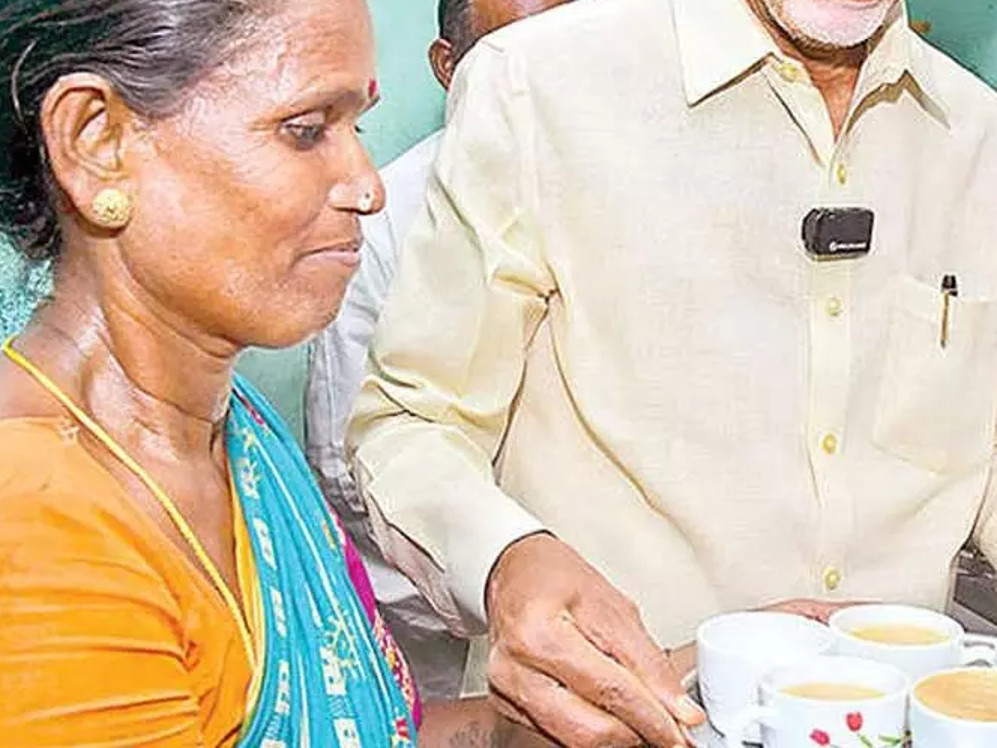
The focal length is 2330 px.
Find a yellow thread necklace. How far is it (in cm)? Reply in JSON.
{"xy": [146, 484], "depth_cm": 126.9}
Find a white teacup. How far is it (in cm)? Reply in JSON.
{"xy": [900, 637], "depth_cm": 143.4}
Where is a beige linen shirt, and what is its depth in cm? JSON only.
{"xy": [719, 322], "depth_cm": 164.8}
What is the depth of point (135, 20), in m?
1.243
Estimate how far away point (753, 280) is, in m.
1.660
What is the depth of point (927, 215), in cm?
172.0
